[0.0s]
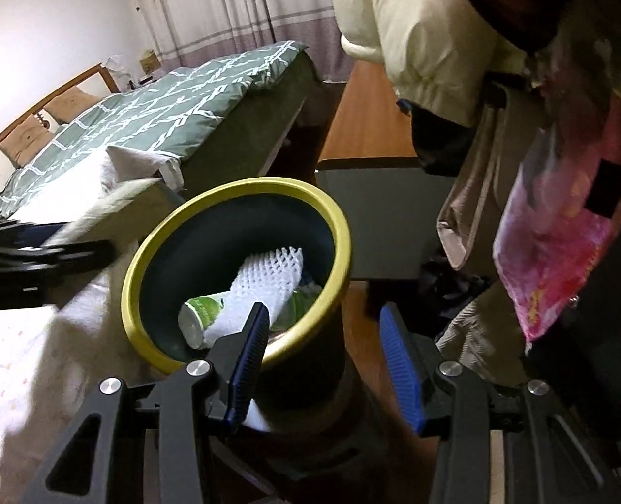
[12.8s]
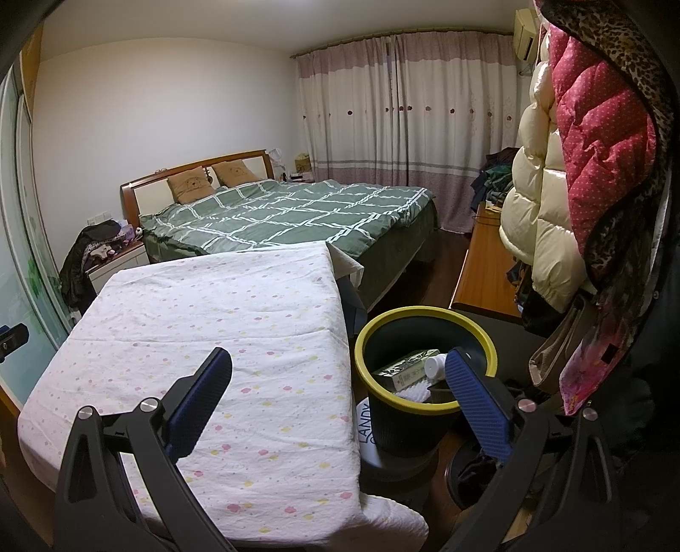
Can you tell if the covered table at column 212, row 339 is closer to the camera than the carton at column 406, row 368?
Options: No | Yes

Yes

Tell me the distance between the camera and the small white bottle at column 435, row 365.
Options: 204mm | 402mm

402mm

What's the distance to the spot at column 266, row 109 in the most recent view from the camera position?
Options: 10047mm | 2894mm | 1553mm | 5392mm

2894mm

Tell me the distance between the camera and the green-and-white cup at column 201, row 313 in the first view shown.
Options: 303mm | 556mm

303mm

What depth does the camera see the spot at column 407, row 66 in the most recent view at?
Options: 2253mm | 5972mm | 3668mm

2253mm

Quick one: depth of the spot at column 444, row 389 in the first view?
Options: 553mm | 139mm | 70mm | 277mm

70mm

